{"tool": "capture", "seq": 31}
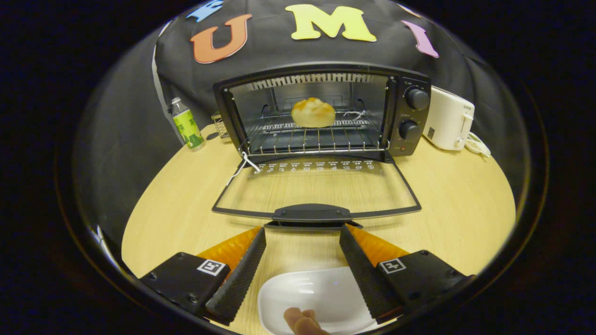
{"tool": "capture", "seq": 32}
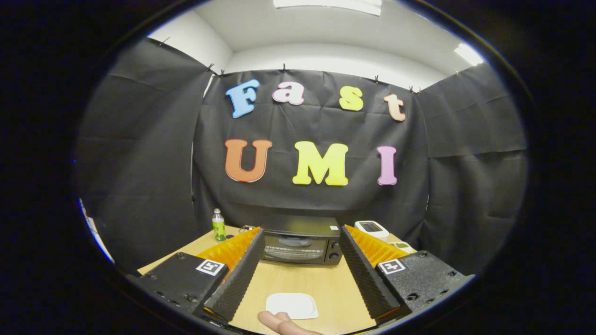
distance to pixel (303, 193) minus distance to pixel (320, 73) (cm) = -17.8
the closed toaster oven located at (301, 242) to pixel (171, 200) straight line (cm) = 83.3
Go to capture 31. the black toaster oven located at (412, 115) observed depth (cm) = 17.2
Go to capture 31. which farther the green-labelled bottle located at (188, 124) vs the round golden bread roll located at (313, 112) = green-labelled bottle
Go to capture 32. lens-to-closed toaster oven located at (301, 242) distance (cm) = 47.0
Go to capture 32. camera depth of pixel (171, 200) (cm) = 70.0
